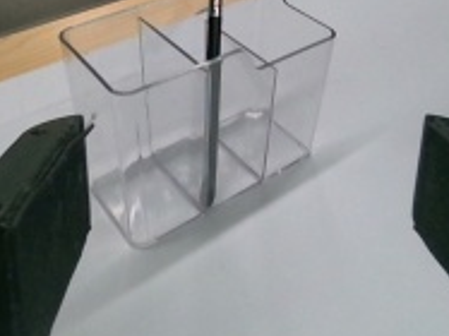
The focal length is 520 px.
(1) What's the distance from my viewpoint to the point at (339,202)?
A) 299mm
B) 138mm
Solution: A)
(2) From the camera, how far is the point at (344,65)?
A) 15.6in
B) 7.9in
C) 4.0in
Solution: A)
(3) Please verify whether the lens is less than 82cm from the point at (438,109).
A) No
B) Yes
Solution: B)
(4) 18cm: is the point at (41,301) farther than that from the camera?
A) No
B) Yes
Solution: A)
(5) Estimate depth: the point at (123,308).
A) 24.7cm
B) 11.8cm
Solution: A)
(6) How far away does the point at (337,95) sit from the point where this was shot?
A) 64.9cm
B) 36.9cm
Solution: B)
